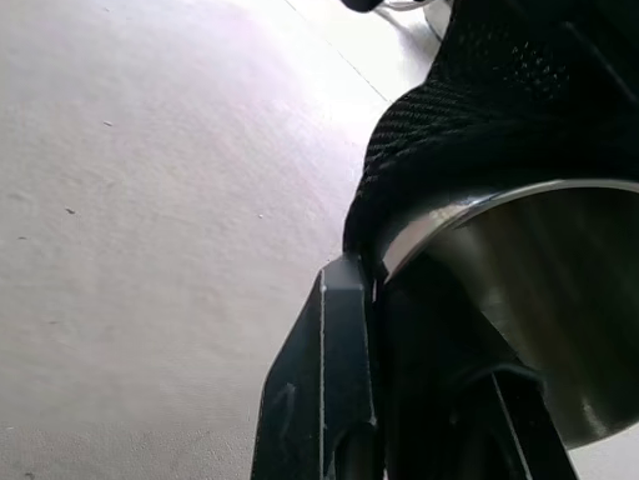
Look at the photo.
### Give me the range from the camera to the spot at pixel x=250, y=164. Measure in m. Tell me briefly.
Roughly 0.216 m from the viewpoint.

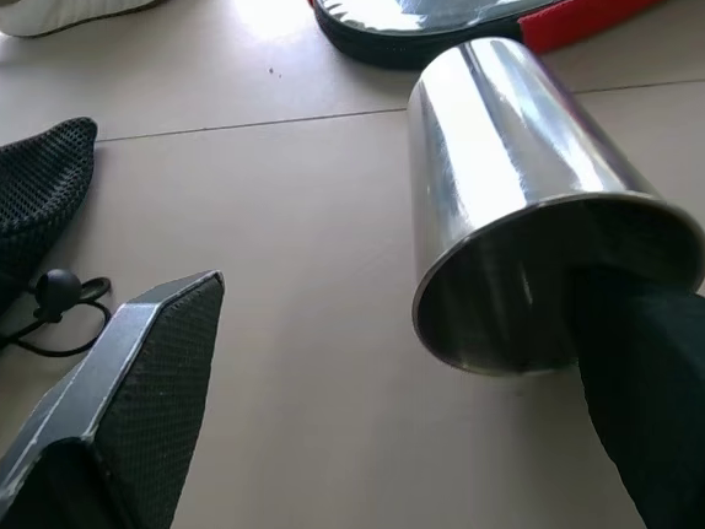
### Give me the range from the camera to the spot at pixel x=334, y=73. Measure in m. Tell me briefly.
Roughly 0.238 m from the viewpoint.

